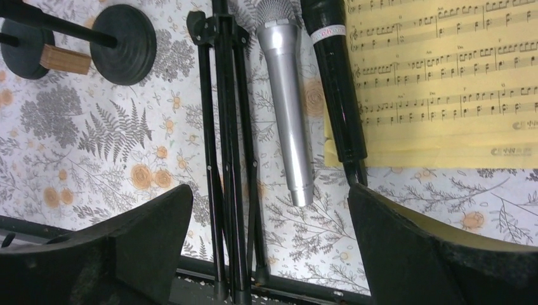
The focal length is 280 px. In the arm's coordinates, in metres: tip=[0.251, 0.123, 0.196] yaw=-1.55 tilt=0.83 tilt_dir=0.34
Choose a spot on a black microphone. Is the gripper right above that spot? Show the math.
Black microphone: at (323, 14)
Where the gripper would land: (323, 155)
Offset right in the picture: about 0.005 m
Offset up in the picture: about 0.146 m
Picture right, in the arm's axes = (cos(yaw), sin(yaw)) = (cos(-1.55), sin(-1.55)) = (0.021, -1.000)
Picture up, in the arm's axes = (-sin(yaw), cos(yaw)) = (1.000, 0.021)
Move = offset right * picture right + offset up * picture up = 0.005 * (0.021, -1.000) + 0.146 * (1.000, 0.021) = (0.146, -0.002) m
Goal = tip + move = (0.251, 0.123) + (0.146, -0.002) = (0.397, 0.121) m
Length of the move = sqrt(0.146^2 + (-0.002)^2) = 0.146 m
Lined up (within 0.02 m)? 0.146 >= 0.02, so no
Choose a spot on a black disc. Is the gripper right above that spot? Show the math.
Black disc: at (124, 61)
Where the gripper would land: (323, 155)
Offset right in the picture: about -0.274 m
Offset up in the picture: about 0.127 m
Picture right, in the arm's axes = (cos(yaw), sin(yaw)) = (cos(-1.55), sin(-1.55)) = (0.021, -1.000)
Picture up, in the arm's axes = (-sin(yaw), cos(yaw)) = (1.000, 0.021)
Move = offset right * picture right + offset up * picture up = -0.274 * (0.021, -1.000) + 0.127 * (1.000, 0.021) = (0.121, 0.277) m
Goal = tip + move = (0.251, 0.123) + (0.121, 0.277) = (0.372, 0.400) m
Length of the move = sqrt(0.121^2 + 0.277^2) = 0.302 m
Lined up (within 0.02 m)? 0.302 >= 0.02, so no
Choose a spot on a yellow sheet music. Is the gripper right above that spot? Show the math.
Yellow sheet music: at (443, 54)
Where the gripper would land: (323, 155)
Offset right in the picture: about 0.121 m
Offset up in the picture: about 0.107 m
Picture right, in the arm's axes = (cos(yaw), sin(yaw)) = (cos(-1.55), sin(-1.55)) = (0.021, -1.000)
Picture up, in the arm's axes = (-sin(yaw), cos(yaw)) = (1.000, 0.021)
Move = offset right * picture right + offset up * picture up = 0.121 * (0.021, -1.000) + 0.107 * (1.000, 0.021) = (0.110, -0.119) m
Goal = tip + move = (0.251, 0.123) + (0.110, -0.119) = (0.361, 0.004) m
Length of the move = sqrt(0.110^2 + (-0.119)^2) = 0.162 m
Lined up (within 0.02 m)? 0.162 >= 0.02, so no
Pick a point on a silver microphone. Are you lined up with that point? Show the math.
Silver microphone: at (277, 28)
Where the gripper would land: (323, 155)
Offset right in the picture: about -0.042 m
Offset up in the picture: about 0.137 m
Picture right, in the arm's axes = (cos(yaw), sin(yaw)) = (cos(-1.55), sin(-1.55)) = (0.021, -1.000)
Picture up, in the arm's axes = (-sin(yaw), cos(yaw)) = (1.000, 0.021)
Move = offset right * picture right + offset up * picture up = -0.042 * (0.021, -1.000) + 0.137 * (1.000, 0.021) = (0.136, 0.045) m
Goal = tip + move = (0.251, 0.123) + (0.136, 0.045) = (0.387, 0.168) m
Length of the move = sqrt(0.136^2 + 0.045^2) = 0.143 m
Lined up (within 0.02 m)? 0.143 >= 0.02, so no
